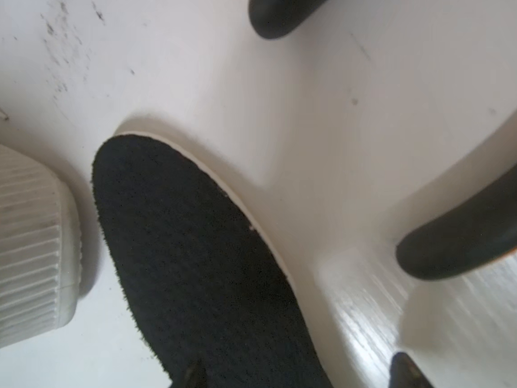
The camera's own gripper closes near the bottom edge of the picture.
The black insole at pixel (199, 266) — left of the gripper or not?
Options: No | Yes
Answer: Yes
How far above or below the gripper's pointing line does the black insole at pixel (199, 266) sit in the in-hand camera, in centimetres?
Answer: up: 1.5 cm
